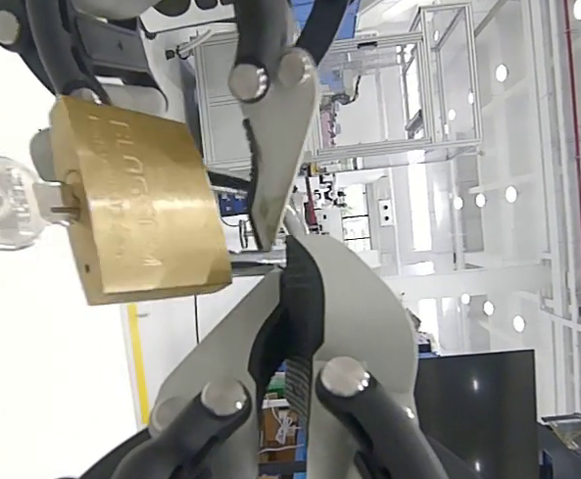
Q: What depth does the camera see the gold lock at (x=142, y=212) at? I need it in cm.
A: 10.9cm
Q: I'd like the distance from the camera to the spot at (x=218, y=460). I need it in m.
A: 0.078m
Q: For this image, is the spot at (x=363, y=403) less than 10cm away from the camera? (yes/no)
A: yes
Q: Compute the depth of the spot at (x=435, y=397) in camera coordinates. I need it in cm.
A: 217.6cm
